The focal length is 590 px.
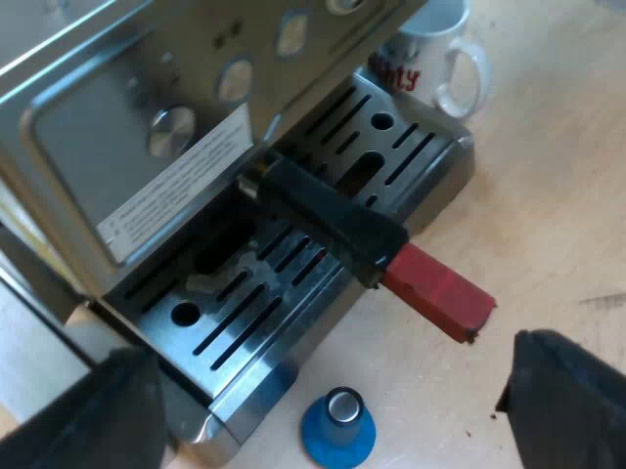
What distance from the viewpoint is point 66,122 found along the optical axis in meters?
0.16

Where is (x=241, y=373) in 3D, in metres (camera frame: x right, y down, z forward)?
(-0.051, 0.079, 0.377)

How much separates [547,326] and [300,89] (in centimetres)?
30.0

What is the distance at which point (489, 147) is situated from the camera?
548 millimetres

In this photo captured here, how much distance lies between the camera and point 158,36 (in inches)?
6.84

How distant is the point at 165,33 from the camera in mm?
175

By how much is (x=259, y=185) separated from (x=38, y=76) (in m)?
0.14

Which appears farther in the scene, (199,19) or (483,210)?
(483,210)

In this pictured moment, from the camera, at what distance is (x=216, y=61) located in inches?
7.88

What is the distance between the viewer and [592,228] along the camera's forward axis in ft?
1.65

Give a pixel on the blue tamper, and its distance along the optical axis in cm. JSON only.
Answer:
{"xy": [337, 430], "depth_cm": 35.8}

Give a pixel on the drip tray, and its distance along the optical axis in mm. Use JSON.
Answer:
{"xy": [259, 381], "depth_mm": 379}

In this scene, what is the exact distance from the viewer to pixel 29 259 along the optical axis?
339 millimetres

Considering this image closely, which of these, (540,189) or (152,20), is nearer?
(152,20)

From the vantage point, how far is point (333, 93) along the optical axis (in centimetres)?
49.9

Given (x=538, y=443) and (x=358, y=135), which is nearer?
(x=538, y=443)

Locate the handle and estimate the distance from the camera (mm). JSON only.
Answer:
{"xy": [334, 220], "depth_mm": 269}

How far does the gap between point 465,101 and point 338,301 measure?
0.28 meters

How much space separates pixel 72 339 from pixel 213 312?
3.66 inches

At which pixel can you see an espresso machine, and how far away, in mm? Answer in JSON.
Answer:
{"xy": [147, 117], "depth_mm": 188}

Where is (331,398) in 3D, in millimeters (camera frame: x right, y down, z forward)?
(6, 90, 358)
